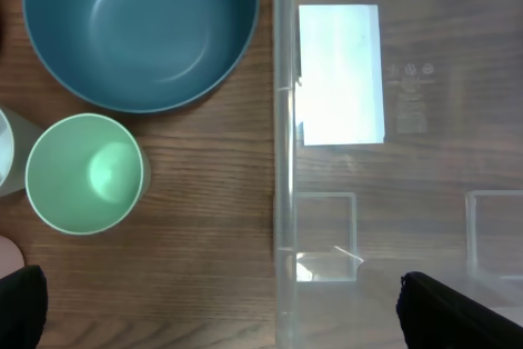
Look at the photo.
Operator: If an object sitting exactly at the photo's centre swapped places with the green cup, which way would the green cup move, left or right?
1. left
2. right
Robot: 2
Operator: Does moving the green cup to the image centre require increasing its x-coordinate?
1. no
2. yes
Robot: 2
